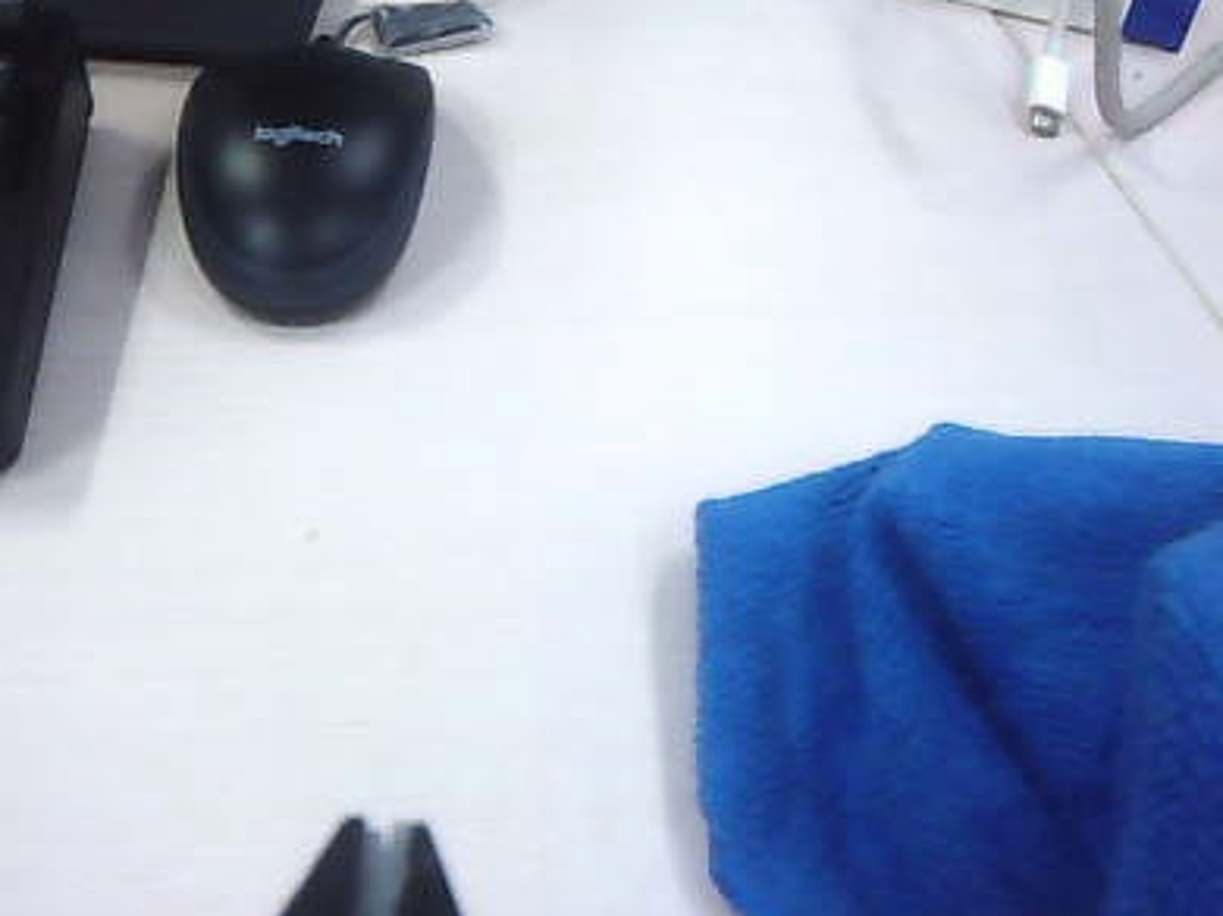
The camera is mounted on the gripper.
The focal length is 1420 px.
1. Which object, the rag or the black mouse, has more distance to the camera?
The black mouse sits farther back.
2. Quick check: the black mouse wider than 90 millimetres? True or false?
false
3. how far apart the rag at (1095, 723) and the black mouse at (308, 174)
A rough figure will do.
About 193 millimetres.
